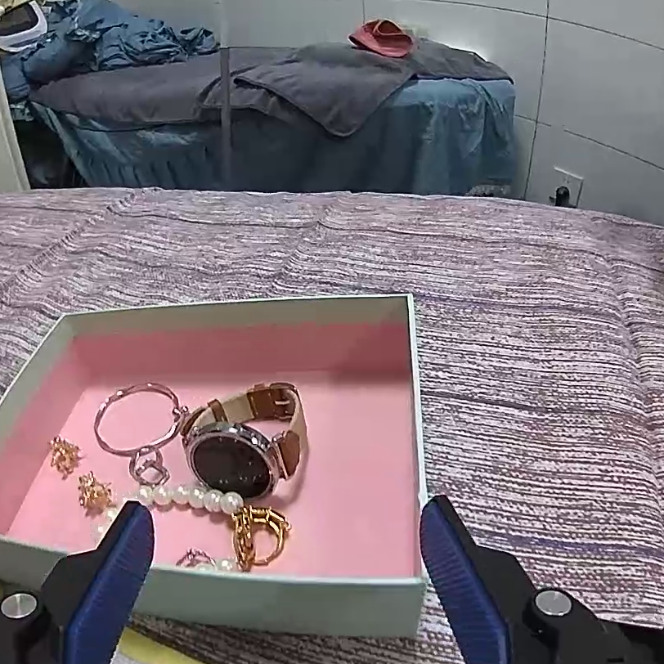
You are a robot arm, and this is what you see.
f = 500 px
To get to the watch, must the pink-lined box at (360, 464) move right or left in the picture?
left
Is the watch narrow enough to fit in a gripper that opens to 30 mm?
no
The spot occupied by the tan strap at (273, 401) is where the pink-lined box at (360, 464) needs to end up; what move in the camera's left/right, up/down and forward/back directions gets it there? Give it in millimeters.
left by 40, up by 27, forward by 25
